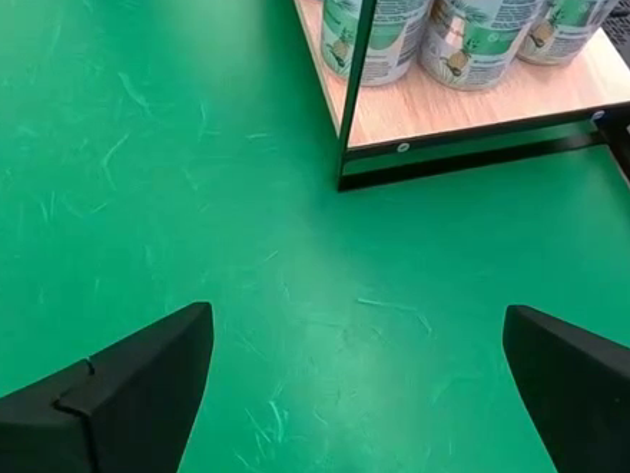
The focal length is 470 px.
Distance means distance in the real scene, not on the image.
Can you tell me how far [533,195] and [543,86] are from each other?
69mm

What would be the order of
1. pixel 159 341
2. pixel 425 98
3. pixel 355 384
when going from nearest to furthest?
pixel 159 341, pixel 355 384, pixel 425 98

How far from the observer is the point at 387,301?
0.889 feet

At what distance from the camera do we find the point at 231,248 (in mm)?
280

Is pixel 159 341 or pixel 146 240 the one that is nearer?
pixel 159 341

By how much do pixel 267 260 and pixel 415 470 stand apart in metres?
0.139

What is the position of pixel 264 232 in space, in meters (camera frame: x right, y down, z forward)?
(-0.031, -0.002, 0.286)

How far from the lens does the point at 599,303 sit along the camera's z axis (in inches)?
10.95

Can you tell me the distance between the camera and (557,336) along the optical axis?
3.39 inches

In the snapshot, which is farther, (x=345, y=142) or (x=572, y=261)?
(x=572, y=261)

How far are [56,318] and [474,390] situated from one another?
234 mm

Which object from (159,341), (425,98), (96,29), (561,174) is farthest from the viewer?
(96,29)

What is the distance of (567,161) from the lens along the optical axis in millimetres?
323

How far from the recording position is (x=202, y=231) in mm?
284

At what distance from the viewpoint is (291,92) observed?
33.6 centimetres

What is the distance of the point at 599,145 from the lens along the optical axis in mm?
330

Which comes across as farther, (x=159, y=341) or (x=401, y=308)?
(x=401, y=308)

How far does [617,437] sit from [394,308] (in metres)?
0.199

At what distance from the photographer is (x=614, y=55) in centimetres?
30.4

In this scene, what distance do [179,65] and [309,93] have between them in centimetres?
9.8

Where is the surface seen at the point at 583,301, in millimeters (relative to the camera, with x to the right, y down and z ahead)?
(162, 39, 278)

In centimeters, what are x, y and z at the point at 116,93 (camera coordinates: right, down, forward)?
(-13.9, -10.0, 32.6)
